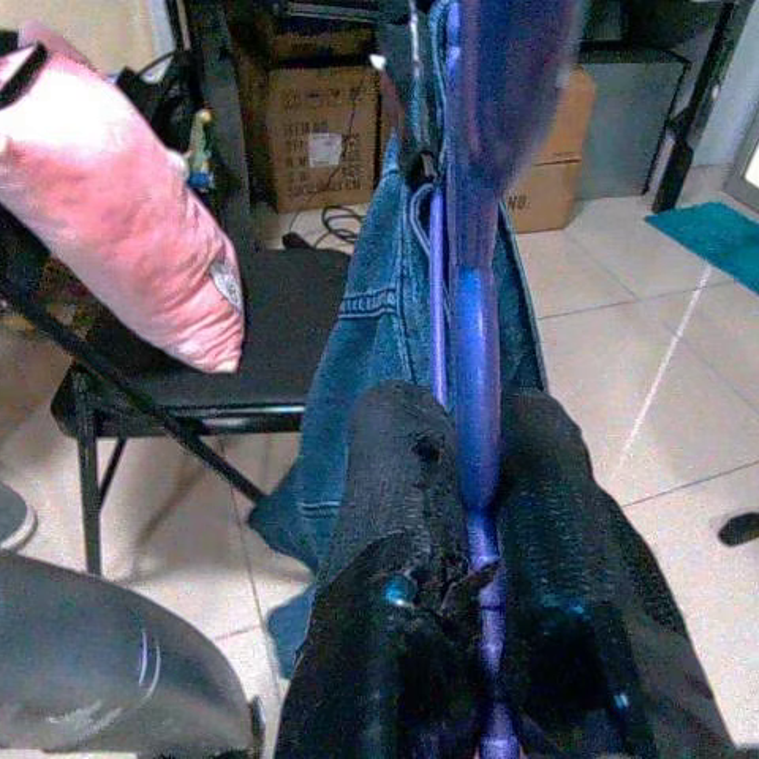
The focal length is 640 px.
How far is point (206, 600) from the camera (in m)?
0.94
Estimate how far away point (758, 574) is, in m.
0.97
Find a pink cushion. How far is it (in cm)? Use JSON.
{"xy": [70, 157], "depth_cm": 60.7}
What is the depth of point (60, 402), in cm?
75.7
